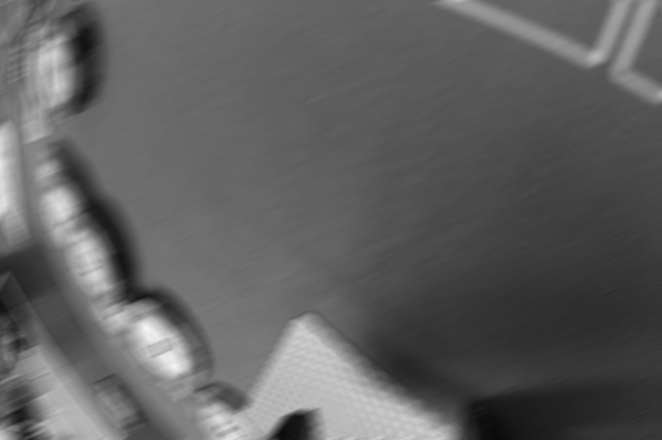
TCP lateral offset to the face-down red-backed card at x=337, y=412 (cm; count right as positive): -1.4
